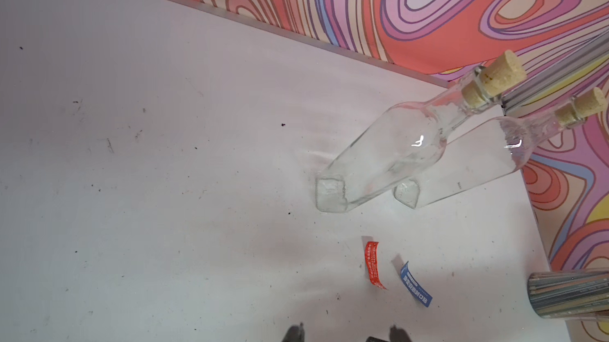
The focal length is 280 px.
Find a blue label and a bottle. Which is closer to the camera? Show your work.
Blue label: at (407, 279), depth ≈ 42.7 cm
Bottle: at (402, 143), depth ≈ 24.4 cm
Compare the depths: 24.4 < 42.7
Closer to the camera: bottle
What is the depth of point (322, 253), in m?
0.378
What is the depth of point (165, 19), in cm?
37.0
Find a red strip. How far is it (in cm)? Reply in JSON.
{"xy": [372, 244], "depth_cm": 41.3}
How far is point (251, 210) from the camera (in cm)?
35.0
